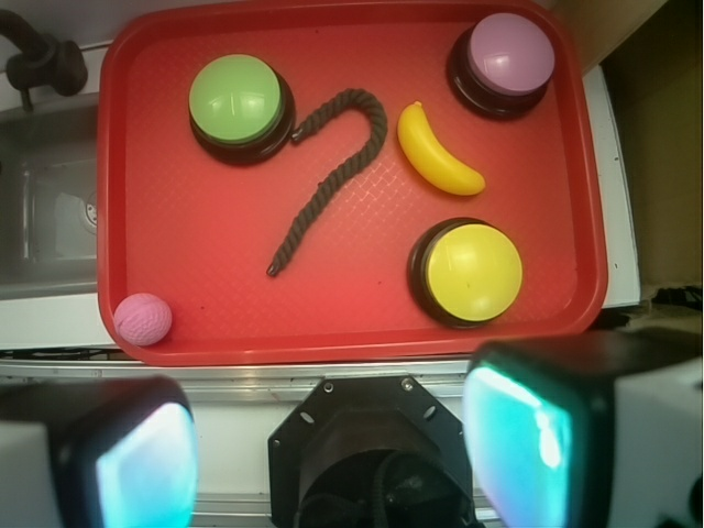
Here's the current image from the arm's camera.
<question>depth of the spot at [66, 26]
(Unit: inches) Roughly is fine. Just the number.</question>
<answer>12</answer>
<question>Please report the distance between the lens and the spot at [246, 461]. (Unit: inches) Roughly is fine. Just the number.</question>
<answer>12</answer>
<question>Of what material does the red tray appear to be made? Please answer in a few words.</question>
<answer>Moulded plastic</answer>
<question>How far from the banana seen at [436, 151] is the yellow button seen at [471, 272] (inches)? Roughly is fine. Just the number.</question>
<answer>4</answer>
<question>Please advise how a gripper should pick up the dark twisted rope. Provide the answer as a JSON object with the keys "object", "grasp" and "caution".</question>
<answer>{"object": "dark twisted rope", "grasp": "Close the fingers across the strand near the middle of its length and lift slowly.", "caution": "The free ends may hang down or swing, so keep them clear of nearby objects."}</answer>
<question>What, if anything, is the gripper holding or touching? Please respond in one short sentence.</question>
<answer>The gripper does not appear to be holding or touching anything.</answer>
